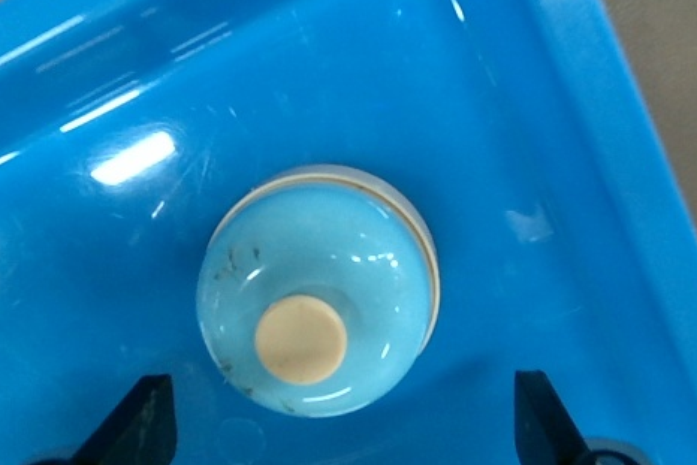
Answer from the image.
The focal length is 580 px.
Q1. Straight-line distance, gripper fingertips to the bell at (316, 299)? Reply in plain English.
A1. The separation between the fingertips and the bell at (316, 299) measures 5 centimetres.

